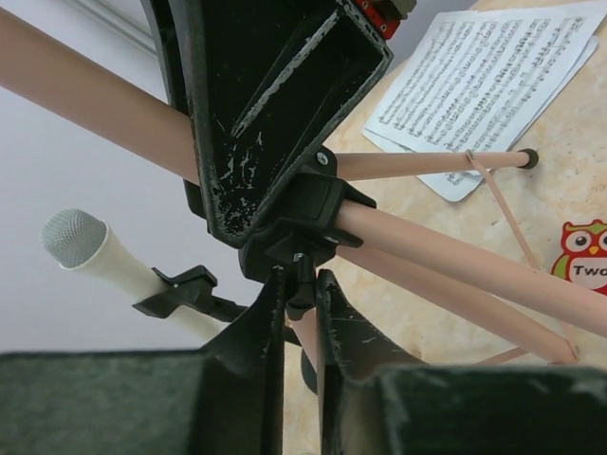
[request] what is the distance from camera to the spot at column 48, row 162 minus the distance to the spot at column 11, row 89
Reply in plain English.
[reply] Compared with the spot at column 11, row 89, the spot at column 48, row 162 is farther from the lens by 475 mm.
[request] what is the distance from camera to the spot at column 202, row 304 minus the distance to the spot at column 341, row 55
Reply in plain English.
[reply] Compared with the spot at column 341, row 55, the spot at column 202, row 304 is farther from the lens by 255 mm.
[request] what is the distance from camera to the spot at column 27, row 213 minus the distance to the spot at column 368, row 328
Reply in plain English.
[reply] Compared with the spot at column 368, row 328, the spot at column 27, row 213 is farther from the lens by 454 mm.
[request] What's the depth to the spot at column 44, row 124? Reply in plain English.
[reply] From the viewpoint of this photo, the spot at column 44, row 124 is 598 mm away.
